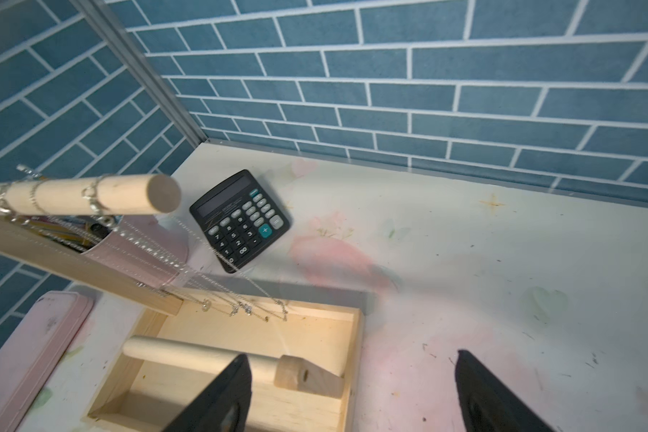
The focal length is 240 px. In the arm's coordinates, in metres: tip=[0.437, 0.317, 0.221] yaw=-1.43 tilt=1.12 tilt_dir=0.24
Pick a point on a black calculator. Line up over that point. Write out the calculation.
Black calculator: pixel (241, 220)
Going straight down, the gripper lands at: (387, 399)
Error right in the image ≈ -0.218 m
Error up in the image ≈ 0.230 m
Image right, in the arm's axes = (cos(yaw), sin(yaw)) = (cos(-1.43), sin(-1.43)) = (0.140, -0.990)
Image up, in the arm's axes = (-sin(yaw), cos(yaw)) = (0.990, 0.140)
Move = error right × image right + error up × image up = -0.218 × (0.140, -0.990) + 0.230 × (0.990, 0.140) = (0.197, 0.248) m
New position = tip + move = (0.437, 0.317) + (0.197, 0.248) = (0.634, 0.565) m
Length of the move = √(0.197² + 0.248²) = 0.317 m
Lined up before the move (within 0.02 m)? 0.317 ≥ 0.02, so no
